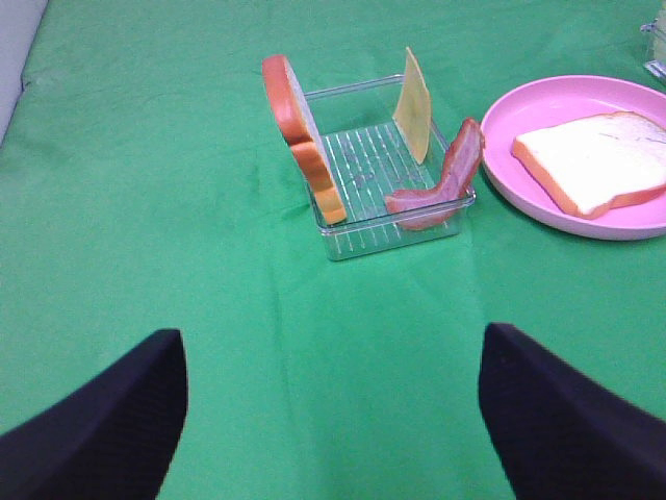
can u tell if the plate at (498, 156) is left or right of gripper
My answer: right.
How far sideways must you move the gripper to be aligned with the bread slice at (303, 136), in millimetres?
Roughly 17 mm to the left for the bread slice at (303, 136).
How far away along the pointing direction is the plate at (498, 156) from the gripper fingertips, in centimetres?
About 39.4 cm along the axis.
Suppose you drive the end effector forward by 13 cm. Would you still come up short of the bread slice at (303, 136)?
yes
